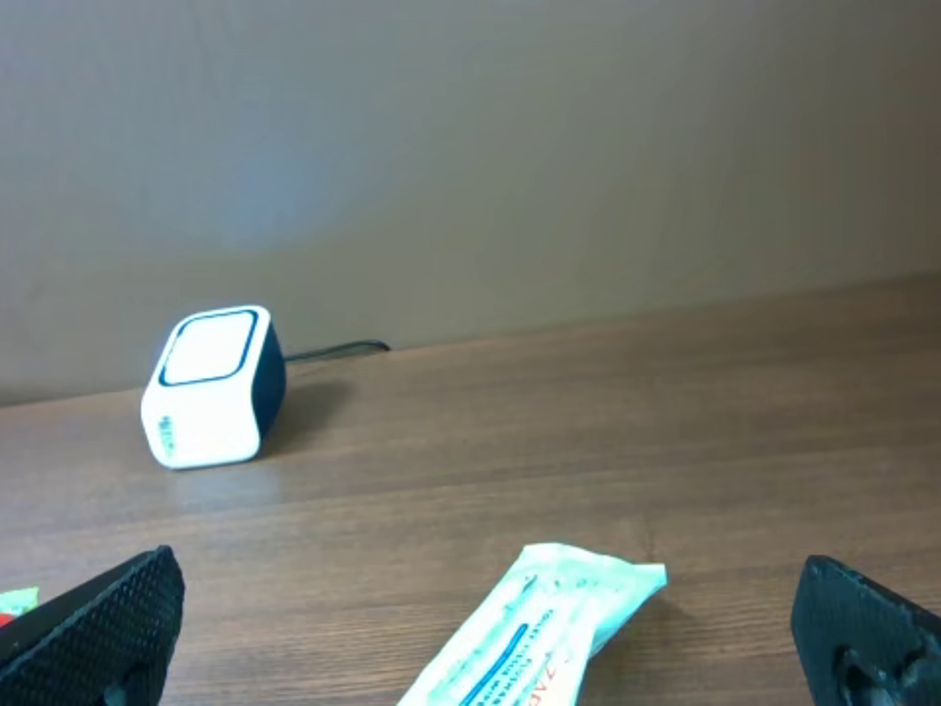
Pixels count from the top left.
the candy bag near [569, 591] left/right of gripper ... Right.
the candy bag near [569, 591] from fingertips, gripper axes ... Right: 36 mm; down: 149 mm; forward: 147 mm.
